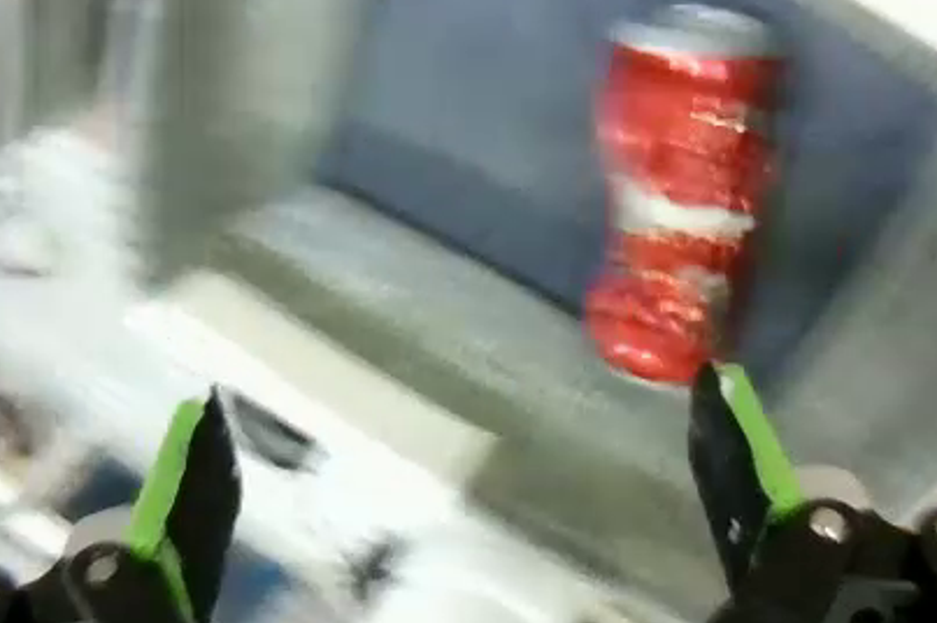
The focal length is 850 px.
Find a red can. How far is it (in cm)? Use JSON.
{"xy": [694, 73], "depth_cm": 25.2}
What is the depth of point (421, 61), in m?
0.334
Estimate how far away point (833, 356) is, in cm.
30.5
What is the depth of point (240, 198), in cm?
36.9
